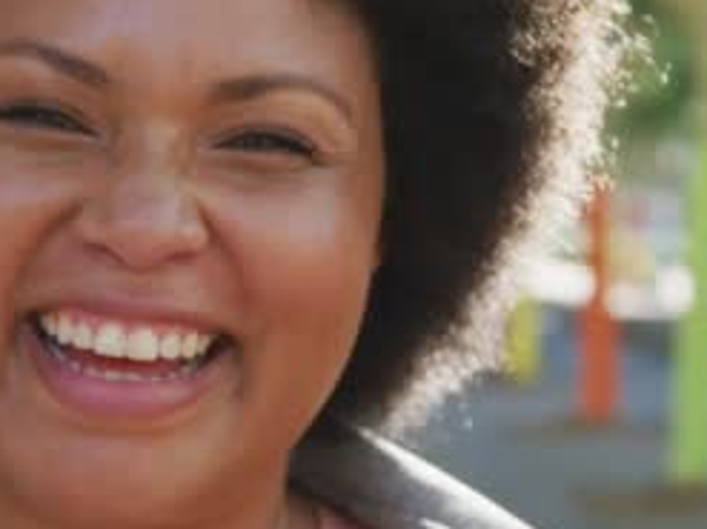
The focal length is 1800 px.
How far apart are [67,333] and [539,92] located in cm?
68

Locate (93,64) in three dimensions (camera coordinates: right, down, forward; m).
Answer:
(-0.21, -0.17, 1.47)

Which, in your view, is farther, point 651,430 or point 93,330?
point 651,430

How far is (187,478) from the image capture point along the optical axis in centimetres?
151

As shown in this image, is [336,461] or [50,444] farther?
[336,461]

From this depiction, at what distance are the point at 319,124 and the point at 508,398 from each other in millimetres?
13315

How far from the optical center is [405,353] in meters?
2.07

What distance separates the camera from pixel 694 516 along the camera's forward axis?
919cm

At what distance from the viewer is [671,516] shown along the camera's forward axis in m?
9.20

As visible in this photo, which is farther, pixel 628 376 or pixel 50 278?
pixel 628 376

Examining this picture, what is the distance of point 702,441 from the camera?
9680 mm

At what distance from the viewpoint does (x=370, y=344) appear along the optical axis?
2045mm

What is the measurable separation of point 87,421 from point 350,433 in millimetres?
495

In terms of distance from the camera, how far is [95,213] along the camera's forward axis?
1.46 m

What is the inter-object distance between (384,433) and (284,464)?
398 millimetres

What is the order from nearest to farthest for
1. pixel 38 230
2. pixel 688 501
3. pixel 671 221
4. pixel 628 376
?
pixel 38 230, pixel 688 501, pixel 628 376, pixel 671 221

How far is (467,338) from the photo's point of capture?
7.02 ft

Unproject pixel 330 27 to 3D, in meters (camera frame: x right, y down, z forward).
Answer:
(-0.02, -0.21, 1.61)

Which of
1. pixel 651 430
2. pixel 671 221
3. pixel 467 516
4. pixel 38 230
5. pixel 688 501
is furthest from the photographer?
pixel 671 221

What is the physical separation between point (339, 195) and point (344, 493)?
1.30ft

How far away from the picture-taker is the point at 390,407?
6.83 ft

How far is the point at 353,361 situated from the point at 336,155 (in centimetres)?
49

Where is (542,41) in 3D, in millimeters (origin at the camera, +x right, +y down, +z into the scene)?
(197, -233, 1892)
